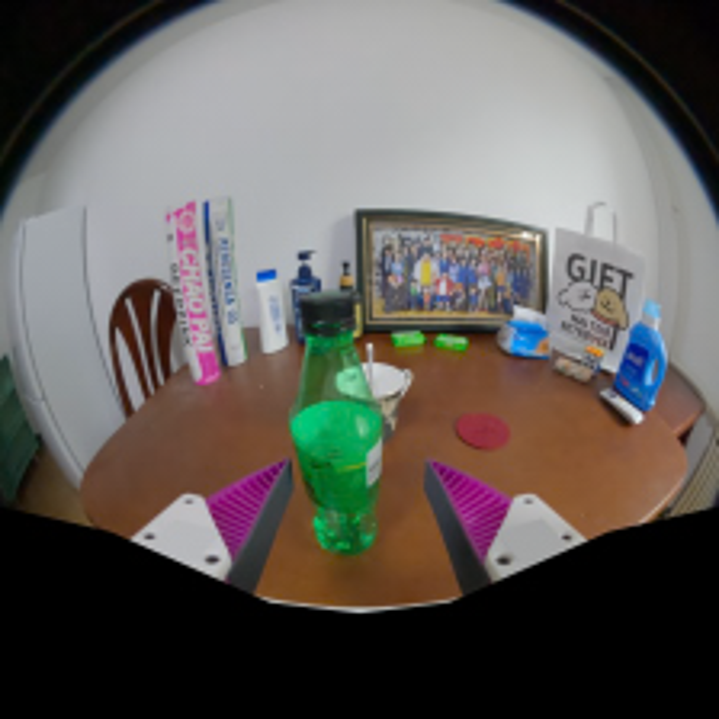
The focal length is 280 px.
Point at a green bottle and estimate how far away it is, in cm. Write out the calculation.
Pixel: (335, 422)
Endpoints: (290, 423), (380, 423)
Span in pixels = 380 - 290 = 90 px
Real span ~ 5.6 cm
Depth = focal length * real span / span in pixels = 280 * 5.6 / 90 = 17.4 cm
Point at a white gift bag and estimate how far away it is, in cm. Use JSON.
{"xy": [585, 306], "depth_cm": 56.0}
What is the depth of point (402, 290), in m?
0.766
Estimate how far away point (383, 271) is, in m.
0.754
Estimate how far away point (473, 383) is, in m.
0.534
